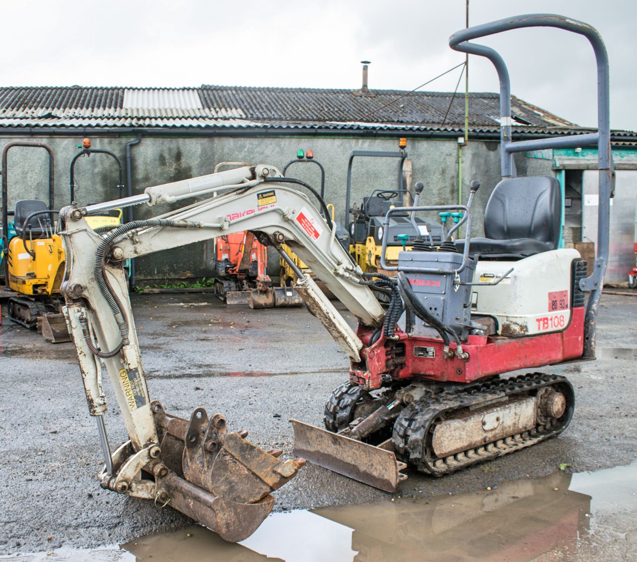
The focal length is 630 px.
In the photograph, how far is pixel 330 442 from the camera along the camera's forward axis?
170 inches

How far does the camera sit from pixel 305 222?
421 centimetres

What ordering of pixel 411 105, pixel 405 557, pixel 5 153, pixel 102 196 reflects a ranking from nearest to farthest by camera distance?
pixel 405 557 < pixel 5 153 < pixel 102 196 < pixel 411 105

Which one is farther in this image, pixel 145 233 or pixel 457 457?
pixel 457 457

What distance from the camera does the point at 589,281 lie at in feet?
16.6

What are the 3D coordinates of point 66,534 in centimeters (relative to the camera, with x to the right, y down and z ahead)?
(-139, 140, 349)

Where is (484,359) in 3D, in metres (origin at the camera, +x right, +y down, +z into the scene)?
(1.17, 0.55, 4.45)

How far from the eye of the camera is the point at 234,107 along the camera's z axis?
17062 millimetres

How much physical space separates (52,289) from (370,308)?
685cm

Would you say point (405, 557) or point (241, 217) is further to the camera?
point (241, 217)

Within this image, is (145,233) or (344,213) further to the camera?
(344,213)

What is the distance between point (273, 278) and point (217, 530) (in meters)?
11.9

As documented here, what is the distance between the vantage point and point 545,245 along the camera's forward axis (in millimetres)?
5074

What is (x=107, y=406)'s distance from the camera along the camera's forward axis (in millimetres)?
5797

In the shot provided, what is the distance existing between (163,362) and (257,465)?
162 inches

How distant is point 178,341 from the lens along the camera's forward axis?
28.1 ft

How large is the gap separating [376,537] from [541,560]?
861 millimetres

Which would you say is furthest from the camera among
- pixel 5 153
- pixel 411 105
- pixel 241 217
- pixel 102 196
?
pixel 411 105

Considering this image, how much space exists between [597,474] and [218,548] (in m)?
2.62

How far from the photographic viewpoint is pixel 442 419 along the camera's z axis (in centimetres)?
436

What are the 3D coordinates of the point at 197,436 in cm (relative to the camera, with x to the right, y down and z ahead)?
(-66, 85, 346)

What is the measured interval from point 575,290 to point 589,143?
125 cm

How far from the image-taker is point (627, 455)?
4656 millimetres
